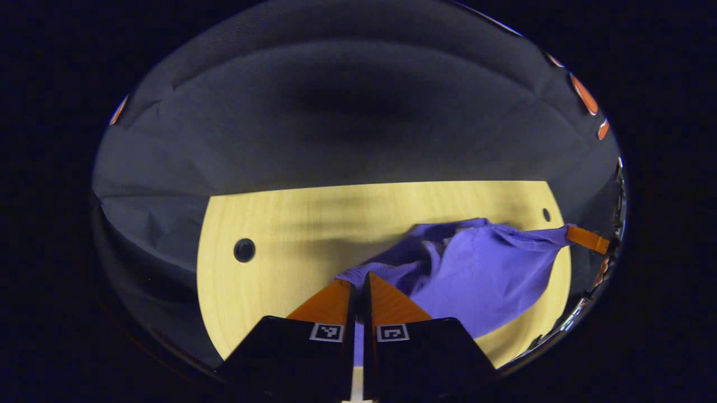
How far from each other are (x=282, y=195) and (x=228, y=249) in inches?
7.13

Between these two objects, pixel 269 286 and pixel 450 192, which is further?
pixel 450 192

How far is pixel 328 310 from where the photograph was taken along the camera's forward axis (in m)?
0.086

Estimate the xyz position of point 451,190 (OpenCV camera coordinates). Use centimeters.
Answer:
(22.4, -4.4, 39.1)

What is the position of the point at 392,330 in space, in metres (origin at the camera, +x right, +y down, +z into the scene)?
(0.016, 0.066, 0.064)

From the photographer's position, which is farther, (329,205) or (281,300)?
(329,205)

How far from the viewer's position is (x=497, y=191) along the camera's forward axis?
1.296 ft

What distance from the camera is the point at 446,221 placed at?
350 millimetres

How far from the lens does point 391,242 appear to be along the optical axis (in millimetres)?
326

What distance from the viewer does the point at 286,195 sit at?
36.5 cm

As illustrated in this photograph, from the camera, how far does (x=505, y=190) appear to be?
39.7 cm

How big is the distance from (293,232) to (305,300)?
14.9cm

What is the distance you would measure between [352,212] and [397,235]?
102mm

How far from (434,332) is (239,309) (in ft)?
1.174

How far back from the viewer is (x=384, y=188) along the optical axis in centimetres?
39.1

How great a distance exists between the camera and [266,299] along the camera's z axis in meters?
0.256

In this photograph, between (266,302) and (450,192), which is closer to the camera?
(266,302)
